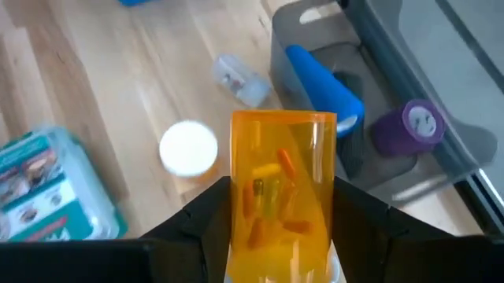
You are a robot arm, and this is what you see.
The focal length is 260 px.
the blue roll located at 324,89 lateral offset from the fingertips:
right 0.048m
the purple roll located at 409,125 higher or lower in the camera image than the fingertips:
higher
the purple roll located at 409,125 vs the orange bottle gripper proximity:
the orange bottle
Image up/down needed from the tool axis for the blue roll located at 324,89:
up
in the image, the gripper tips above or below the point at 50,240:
above
